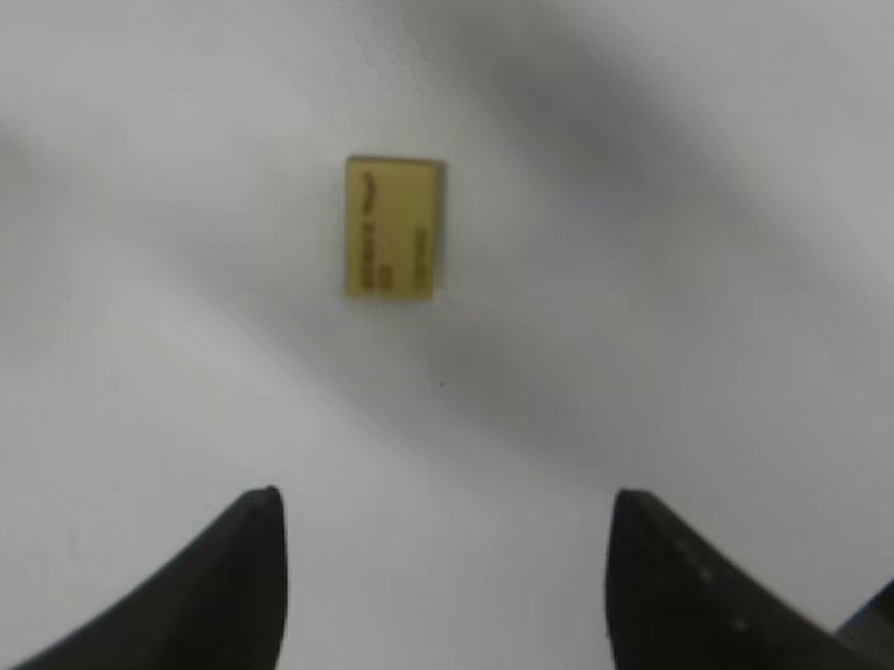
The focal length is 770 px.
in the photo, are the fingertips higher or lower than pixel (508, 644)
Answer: higher
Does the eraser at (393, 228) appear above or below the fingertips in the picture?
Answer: above
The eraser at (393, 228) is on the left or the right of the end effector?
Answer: left
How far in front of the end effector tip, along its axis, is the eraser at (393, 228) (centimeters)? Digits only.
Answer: 7.5
